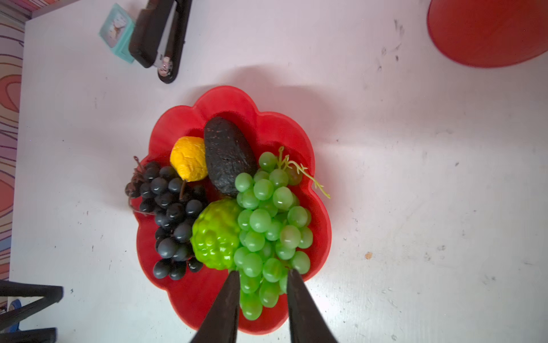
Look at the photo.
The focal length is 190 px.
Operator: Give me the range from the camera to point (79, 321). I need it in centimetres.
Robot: 37.6
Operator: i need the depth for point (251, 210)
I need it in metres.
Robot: 0.182
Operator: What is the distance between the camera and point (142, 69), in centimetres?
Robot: 33.0
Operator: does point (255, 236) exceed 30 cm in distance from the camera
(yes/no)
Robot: No.
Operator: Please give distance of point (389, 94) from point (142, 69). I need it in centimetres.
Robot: 37.5
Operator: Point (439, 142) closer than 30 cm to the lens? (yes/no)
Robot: Yes.
